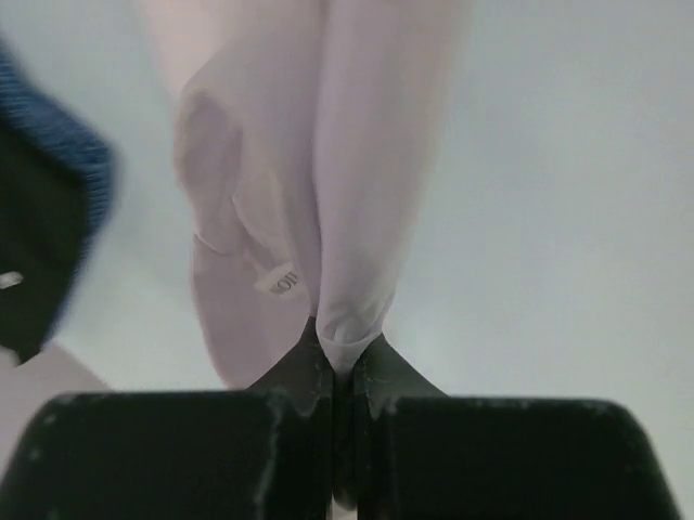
Input: Is distance camera to the spot at (31, 249) smaller than 20 centimetres?
Output: No
Input: Is distance camera to the spot at (82, 111) smaller than 50 centimetres?
Output: Yes
Input: Is distance camera to the spot at (344, 395) smaller than 3.6 centimetres?
Output: No
Input: Is distance camera to the spot at (293, 387) smaller than 4.3 centimetres?
Output: No
